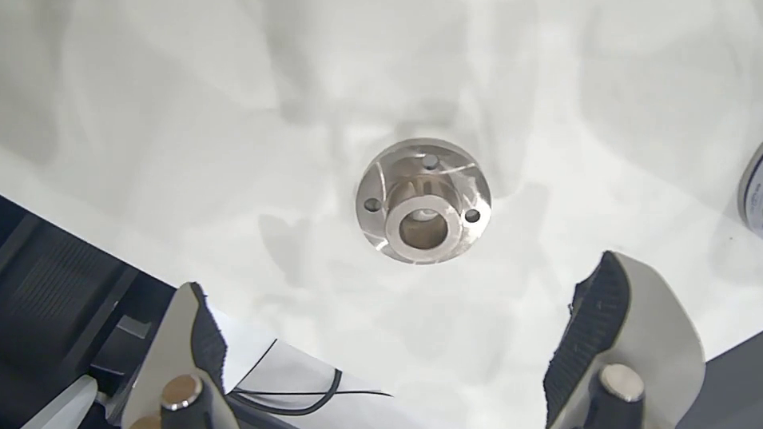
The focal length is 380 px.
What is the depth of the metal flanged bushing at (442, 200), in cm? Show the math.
Actual span: about 5.4 cm
Endpoints: (356, 200), (490, 200)
Span in the image = 490 - 356 = 134 px
Distance = focal length * actual span / span in the image = 380 * 5.4 / 134 = 15.3 cm
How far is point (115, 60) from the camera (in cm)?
13.5
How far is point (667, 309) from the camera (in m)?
0.09
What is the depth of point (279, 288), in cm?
19.9
